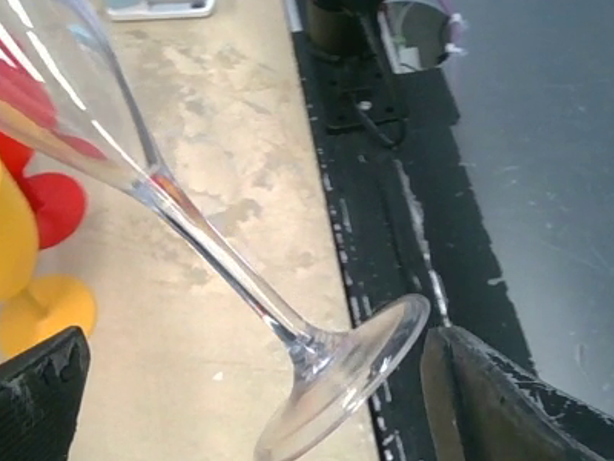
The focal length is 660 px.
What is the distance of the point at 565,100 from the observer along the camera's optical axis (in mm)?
557

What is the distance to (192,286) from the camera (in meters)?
0.494

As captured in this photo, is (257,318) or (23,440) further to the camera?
(257,318)

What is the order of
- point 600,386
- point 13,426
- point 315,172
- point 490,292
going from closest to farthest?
point 13,426
point 600,386
point 490,292
point 315,172

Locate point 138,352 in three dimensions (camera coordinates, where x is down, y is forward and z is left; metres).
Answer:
(0.087, 0.468, 0.120)

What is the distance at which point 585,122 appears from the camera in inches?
21.43

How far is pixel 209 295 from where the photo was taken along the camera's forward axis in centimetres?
48.9

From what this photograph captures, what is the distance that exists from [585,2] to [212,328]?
0.457 metres

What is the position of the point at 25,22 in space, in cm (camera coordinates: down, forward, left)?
(-5.8, 18.1, 7.8)

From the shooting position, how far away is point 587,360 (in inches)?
17.40

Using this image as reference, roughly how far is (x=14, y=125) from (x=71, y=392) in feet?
0.300

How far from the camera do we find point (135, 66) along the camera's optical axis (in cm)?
61.5

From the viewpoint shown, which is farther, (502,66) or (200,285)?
(502,66)

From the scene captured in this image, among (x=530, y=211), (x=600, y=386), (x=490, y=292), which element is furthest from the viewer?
(x=530, y=211)

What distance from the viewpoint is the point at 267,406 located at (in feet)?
1.461

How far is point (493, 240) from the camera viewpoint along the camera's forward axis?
492 mm

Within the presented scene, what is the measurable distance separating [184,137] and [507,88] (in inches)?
11.05

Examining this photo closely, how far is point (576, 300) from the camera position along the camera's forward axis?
464 millimetres

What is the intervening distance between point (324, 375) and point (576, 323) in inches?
12.95

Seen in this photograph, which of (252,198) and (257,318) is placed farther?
(252,198)

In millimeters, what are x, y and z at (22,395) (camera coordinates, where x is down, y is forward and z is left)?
(28, 109, 48)

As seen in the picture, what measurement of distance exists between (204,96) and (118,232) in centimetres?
15.2

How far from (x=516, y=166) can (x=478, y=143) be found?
0.119 feet
